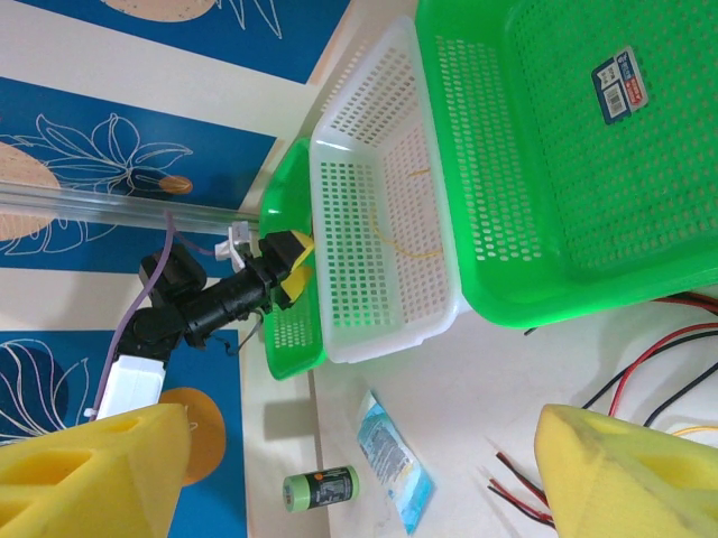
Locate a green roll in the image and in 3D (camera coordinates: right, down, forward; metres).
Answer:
[320,489], at (-0.054, 0.326, 0.649)

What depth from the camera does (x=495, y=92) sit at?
0.445 metres

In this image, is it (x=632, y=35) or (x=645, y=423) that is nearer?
(x=645, y=423)

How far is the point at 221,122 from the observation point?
0.689 metres

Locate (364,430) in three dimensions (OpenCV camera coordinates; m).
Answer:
(0.011, 0.238, 0.647)

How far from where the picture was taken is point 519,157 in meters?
0.427

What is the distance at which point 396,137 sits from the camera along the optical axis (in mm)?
631

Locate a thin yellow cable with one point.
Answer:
[413, 256]

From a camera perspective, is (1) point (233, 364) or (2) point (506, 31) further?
(1) point (233, 364)

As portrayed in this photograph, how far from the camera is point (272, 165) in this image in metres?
0.811

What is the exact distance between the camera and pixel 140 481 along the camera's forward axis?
0.250 ft

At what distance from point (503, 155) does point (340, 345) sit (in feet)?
0.975

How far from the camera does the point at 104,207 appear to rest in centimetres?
82.2

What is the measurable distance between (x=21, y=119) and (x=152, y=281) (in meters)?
0.335

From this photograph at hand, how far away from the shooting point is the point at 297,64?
1.986 feet

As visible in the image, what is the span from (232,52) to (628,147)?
478 mm

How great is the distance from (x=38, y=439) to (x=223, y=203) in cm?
87.6

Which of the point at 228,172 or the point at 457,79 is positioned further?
the point at 228,172

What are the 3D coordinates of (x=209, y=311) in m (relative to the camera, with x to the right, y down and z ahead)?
(-0.185, 0.053, 0.551)
